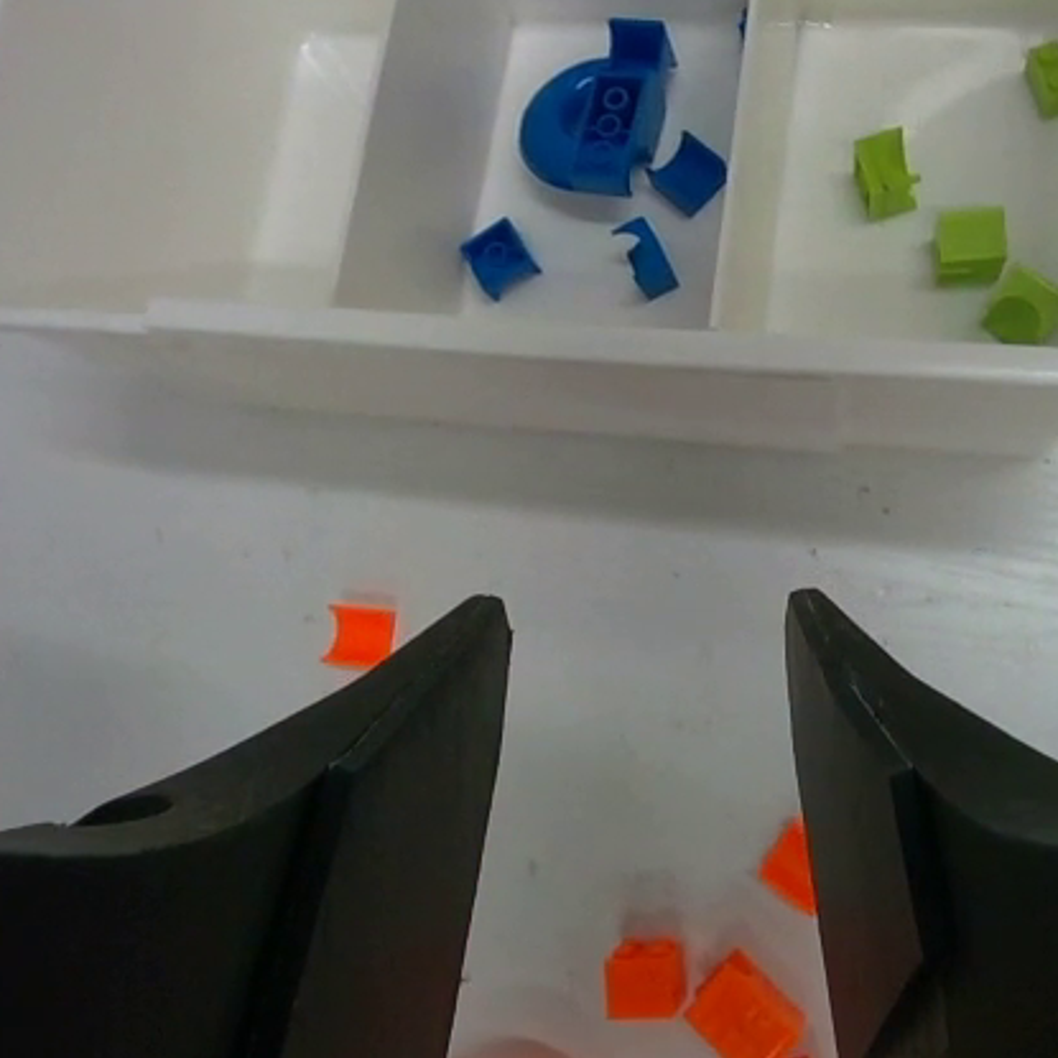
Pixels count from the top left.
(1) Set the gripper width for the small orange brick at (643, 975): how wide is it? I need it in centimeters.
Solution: 1.9 cm
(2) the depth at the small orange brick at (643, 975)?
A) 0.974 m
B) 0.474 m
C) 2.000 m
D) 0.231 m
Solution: D)
